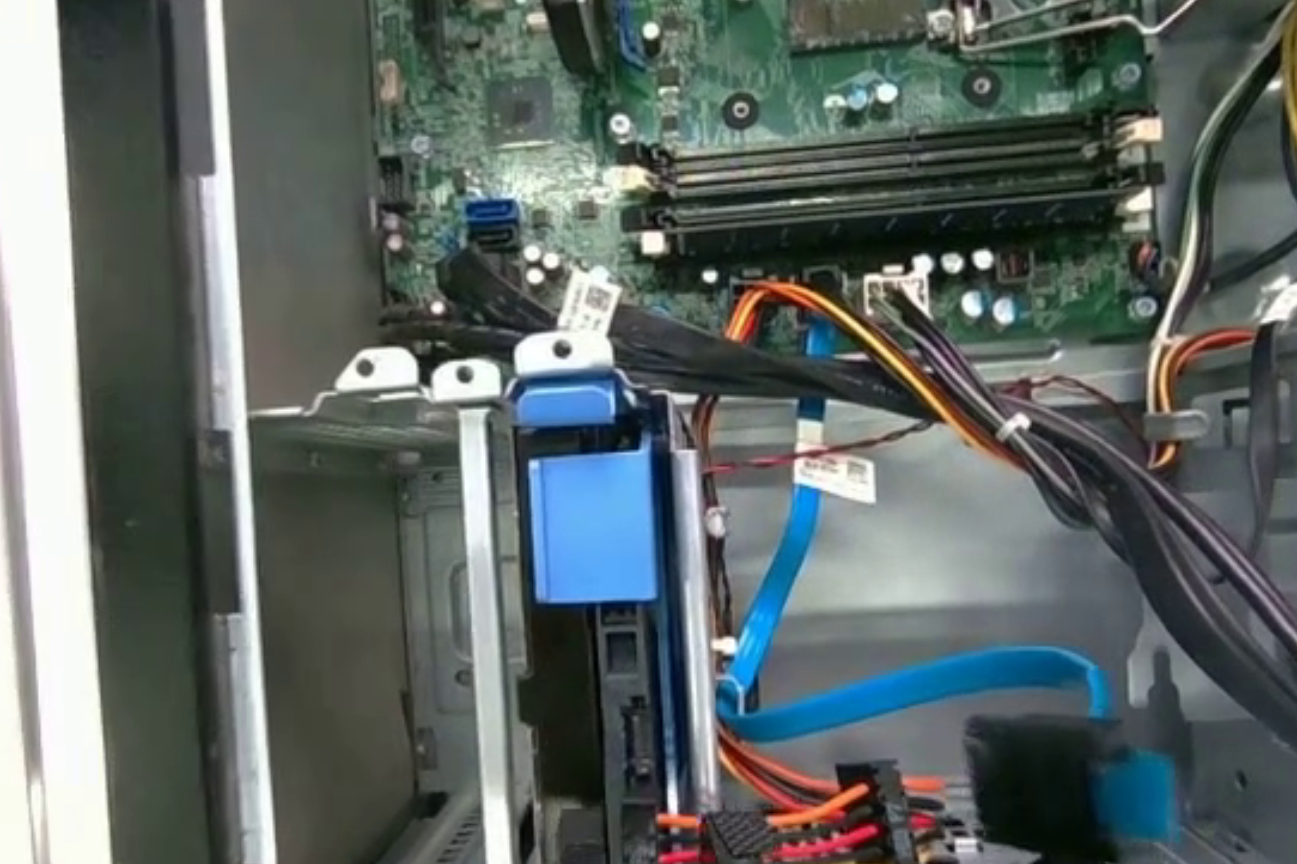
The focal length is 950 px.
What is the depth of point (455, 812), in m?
0.30
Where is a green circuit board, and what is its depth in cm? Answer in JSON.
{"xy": [491, 120], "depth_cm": 31.3}
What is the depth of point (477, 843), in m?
0.27
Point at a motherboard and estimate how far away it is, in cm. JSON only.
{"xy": [699, 101], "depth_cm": 30.7}
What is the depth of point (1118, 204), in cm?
27.4
